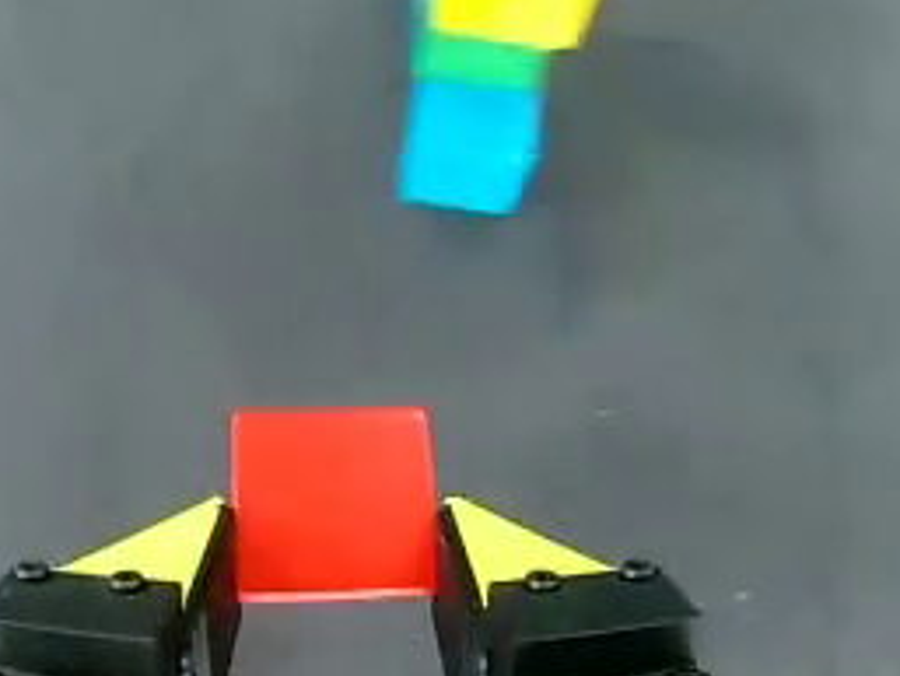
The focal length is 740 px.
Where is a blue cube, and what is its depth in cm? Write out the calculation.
Location: (474, 134)
Opposite edges: (402, 140), (538, 154)
Span in pixels = sqrt((538 - 402)^2 + (154 - 140)^2) = 137 px
Physical span: about 3.4 cm
Depth = focal length * physical span / span in pixels = 740 * 3.4 / 137 = 18.4 cm
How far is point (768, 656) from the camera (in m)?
0.155
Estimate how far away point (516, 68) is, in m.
0.174
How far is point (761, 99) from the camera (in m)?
0.222
